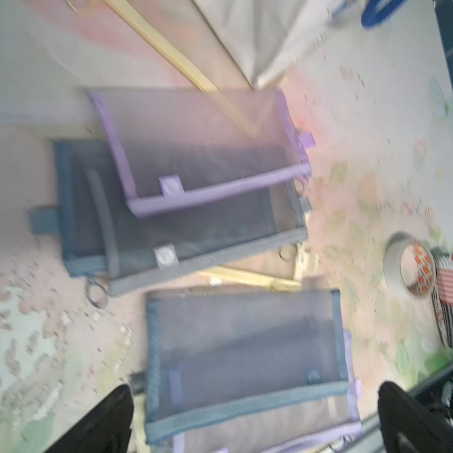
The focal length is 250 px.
image from the wrist: is it up or down to get on the purple pencil pouch
Answer: up
Relative to my fingertips, how far to the side is the purple pencil pouch?
Answer: left by 67 mm
what depth is the purple pencil pouch at
Answer: about 303 mm
